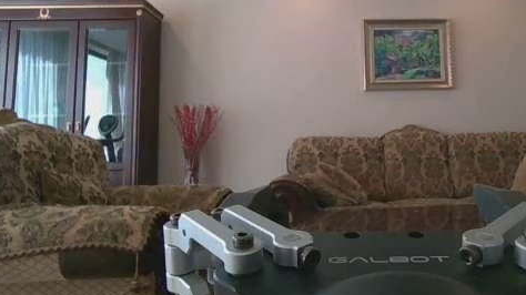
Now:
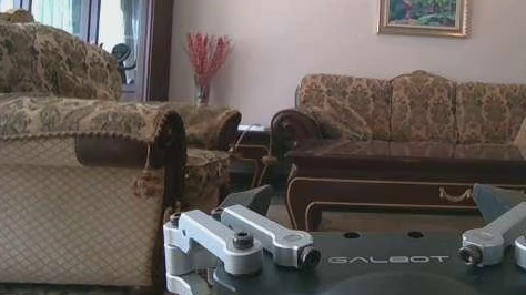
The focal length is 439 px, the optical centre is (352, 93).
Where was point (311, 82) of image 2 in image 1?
[302, 146]
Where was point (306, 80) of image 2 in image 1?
[297, 144]
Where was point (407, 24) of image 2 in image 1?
[394, 80]
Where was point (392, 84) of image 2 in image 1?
[383, 142]
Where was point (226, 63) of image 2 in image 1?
[215, 133]
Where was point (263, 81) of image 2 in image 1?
[254, 147]
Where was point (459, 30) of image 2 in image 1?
[445, 81]
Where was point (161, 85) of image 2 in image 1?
[150, 160]
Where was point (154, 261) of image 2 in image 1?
out of view
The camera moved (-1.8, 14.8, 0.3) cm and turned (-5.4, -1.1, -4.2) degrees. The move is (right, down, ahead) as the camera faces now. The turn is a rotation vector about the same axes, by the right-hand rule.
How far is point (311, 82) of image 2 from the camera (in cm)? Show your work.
In image 1: (302, 146)
Lens distortion: small
With the camera's turn undone = (302, 146) rotated by (5.4, 1.1, 4.2) degrees = (309, 101)
Parallax in y = 101 - 82 = 19 px
Pixels from centre = 101 - 93 = 8 px
Depth = (focal length × move down - pixels from centre × move ahead) / parallax = (439 × 14.8 - 8 × 0.3) / 19 = (6497.2 - 2.4) / 19 = 6494.8 / 19 = 341.8 cm
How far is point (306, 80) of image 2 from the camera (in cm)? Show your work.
In image 1: (297, 144)
Lens distortion: small
With the camera's turn undone = (297, 144) rotated by (5.4, 1.1, 4.2) degrees = (304, 99)
Parallax in y = 99 - 80 = 19 px
Pixels from centre = 99 - 93 = 6 px
Depth = (focal length × move down - pixels from centre × move ahead) / parallax = (439 × 14.8 - 6 × 0.3) / 19 = (6497.2 - 1.8) / 19 = 6495.4 / 19 = 341.9 cm
